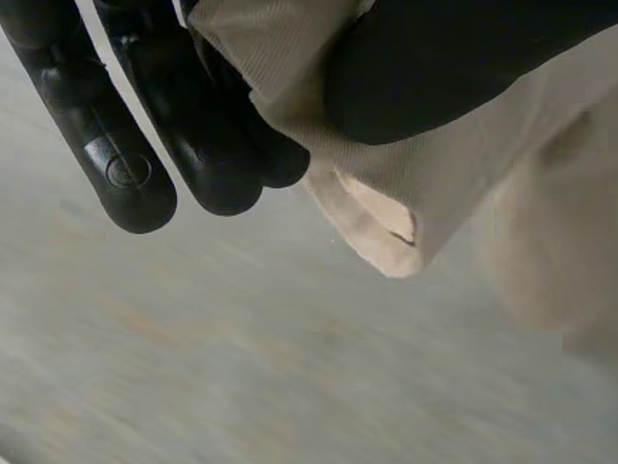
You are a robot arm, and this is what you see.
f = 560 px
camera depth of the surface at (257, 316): 0.614 metres
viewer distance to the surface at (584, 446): 0.552 metres
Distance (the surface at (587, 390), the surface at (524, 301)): 0.102 metres
